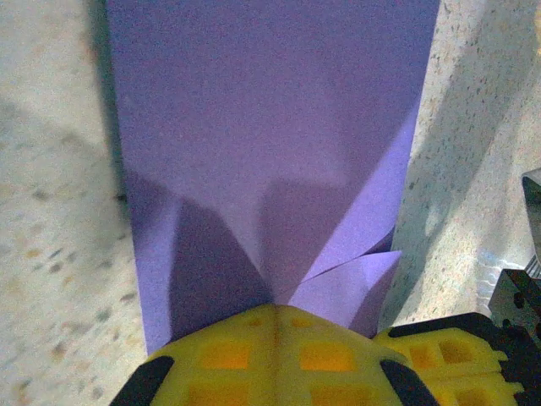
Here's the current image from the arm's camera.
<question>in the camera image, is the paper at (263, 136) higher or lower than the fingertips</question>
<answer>higher</answer>
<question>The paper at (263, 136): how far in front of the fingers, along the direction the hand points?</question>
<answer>about 0.5 centimetres</answer>
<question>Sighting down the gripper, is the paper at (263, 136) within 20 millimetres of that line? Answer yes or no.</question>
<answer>no</answer>
